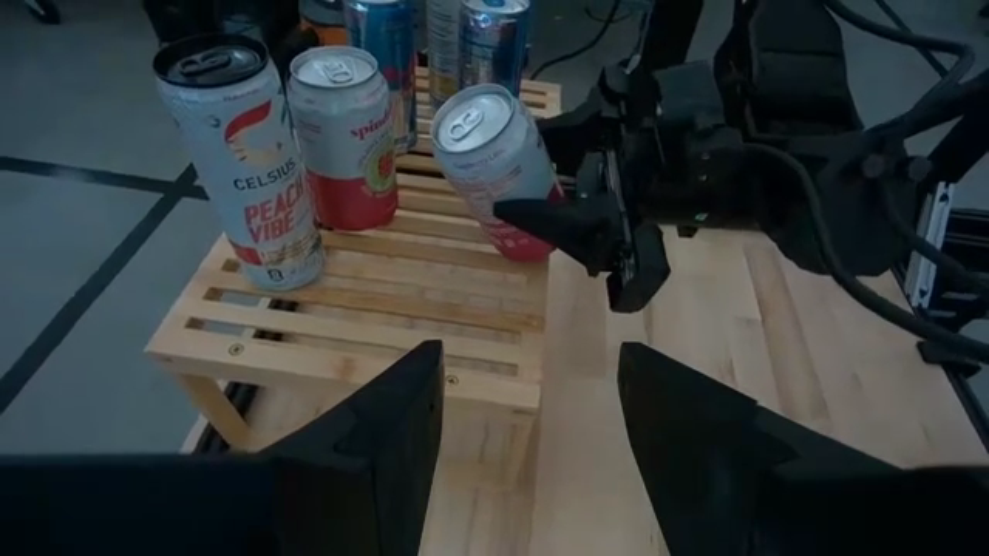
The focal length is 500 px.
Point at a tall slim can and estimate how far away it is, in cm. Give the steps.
Pixel: (240, 161)
Edge pixels: (199, 36), (308, 283)
Size in pixels = √((308 - 199)² + (283 - 36)²) = 270 px
Physical size ≈ 15.2 cm
Distance from the camera = focal length · physical size / size in pixels = 500 · 15.2 / 270 = 28.1 cm
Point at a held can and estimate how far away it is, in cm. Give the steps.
Pixel: (495, 161)
Edge pixels: (465, 200), (545, 144)
Size in pixels = √((545 - 465)² + (200 - 144)²) = 98 px
Physical size ≈ 5.9 cm
Distance from the camera = focal length · physical size / size in pixels = 500 · 5.9 / 98 = 30.1 cm
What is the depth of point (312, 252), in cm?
32.6
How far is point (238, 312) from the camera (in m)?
0.334
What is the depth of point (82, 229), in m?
1.744
